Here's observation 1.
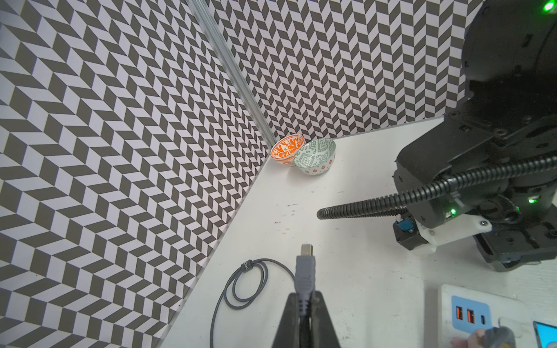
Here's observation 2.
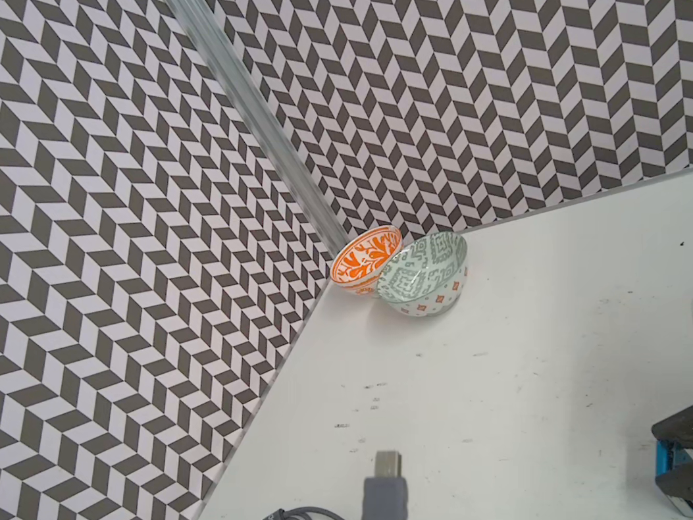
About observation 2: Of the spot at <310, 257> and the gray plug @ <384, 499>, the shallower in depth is the gray plug @ <384, 499>.
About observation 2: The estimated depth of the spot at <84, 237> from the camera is 48.6 centimetres.
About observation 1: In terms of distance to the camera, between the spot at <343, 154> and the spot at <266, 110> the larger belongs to the spot at <266, 110>.
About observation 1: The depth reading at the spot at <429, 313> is 25.1 centimetres.
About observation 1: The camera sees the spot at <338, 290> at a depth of 31.5 centimetres.
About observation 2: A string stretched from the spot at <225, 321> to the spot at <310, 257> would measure 20.4 centimetres.
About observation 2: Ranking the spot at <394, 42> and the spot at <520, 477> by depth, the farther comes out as the spot at <394, 42>.
